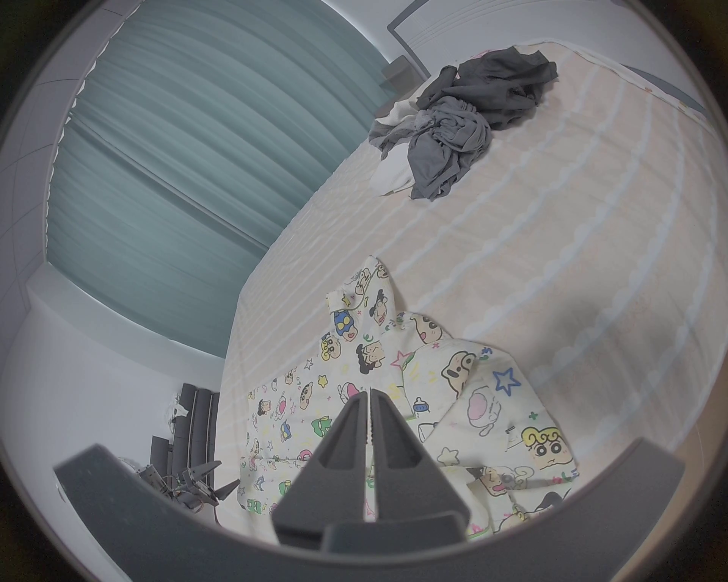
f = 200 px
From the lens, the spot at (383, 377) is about 25 centimeters away.
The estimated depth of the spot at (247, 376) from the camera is 59 centimeters.
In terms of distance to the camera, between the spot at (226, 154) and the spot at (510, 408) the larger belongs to the spot at (226, 154).
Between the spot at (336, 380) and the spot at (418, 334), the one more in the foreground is the spot at (418, 334).
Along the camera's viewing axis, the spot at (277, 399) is 40 centimeters out.
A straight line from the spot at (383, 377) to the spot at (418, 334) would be 8 centimeters long.
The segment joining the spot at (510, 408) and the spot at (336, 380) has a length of 25 centimeters.
